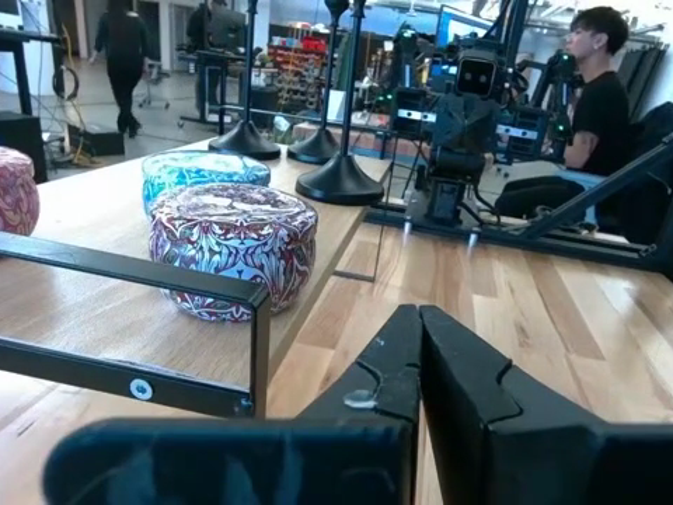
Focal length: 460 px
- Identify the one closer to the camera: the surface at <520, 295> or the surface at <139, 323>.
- Should be the surface at <139, 323>.
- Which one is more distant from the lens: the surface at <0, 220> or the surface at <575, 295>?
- The surface at <575, 295> is further.
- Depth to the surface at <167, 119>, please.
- I'd estimate 425.9 centimeters.
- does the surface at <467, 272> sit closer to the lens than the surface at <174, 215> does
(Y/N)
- N
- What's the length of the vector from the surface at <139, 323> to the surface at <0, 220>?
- Approximately 8.2 centimeters.
